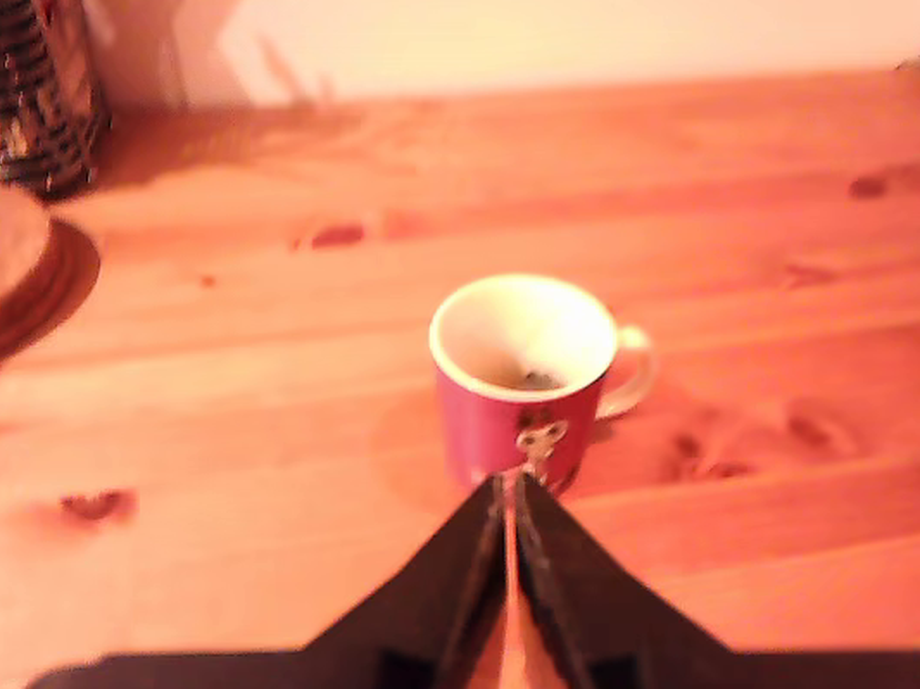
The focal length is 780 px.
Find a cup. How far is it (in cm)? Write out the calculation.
Position in the image: (523, 344)
Edges: (529, 275), (562, 483)
Size in the image = sqrt((562 - 529)**2 + (483 - 275)**2) = 211 px
True size ~ 10.1 cm
Depth = focal length * true size / size in the image = 780 * 10.1 / 211 = 37.3 cm
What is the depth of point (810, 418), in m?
0.425
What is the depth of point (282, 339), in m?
0.463
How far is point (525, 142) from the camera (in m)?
0.660
